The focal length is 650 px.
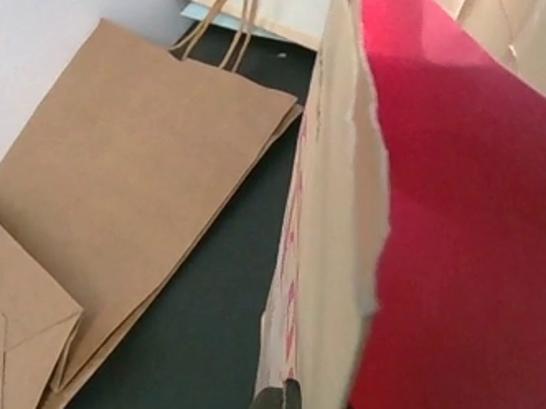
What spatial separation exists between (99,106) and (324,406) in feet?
1.643

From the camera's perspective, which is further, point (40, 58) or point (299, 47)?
point (40, 58)

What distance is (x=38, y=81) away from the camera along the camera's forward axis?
59.0 centimetres

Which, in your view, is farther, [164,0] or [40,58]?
[164,0]

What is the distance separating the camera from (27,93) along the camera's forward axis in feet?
1.927

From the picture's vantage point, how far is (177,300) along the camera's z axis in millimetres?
415

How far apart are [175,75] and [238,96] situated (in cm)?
7.4

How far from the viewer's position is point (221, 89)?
0.491 metres

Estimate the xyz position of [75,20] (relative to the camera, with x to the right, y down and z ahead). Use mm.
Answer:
(-179, -167, 592)

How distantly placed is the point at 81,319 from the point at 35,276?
4.4cm

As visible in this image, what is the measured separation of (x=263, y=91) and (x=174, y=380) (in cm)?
21.1

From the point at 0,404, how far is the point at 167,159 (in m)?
0.198

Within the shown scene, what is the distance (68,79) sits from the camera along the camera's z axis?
0.586m

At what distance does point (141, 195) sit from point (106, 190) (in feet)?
0.121

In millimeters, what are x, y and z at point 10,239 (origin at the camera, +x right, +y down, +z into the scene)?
(-192, 26, 482)

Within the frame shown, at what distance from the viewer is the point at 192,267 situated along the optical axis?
0.425 meters

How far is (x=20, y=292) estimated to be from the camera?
44.8 centimetres

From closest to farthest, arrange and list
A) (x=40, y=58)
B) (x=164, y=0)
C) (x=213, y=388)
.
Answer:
(x=213, y=388), (x=40, y=58), (x=164, y=0)

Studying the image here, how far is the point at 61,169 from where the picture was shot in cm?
53.7

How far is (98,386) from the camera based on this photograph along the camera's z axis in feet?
1.333

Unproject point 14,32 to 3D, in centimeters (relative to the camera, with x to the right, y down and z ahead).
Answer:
(-22.2, -14.8, 56.3)

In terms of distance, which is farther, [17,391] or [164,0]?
[164,0]

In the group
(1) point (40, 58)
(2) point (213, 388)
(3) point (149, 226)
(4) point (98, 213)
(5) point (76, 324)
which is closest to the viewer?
(2) point (213, 388)
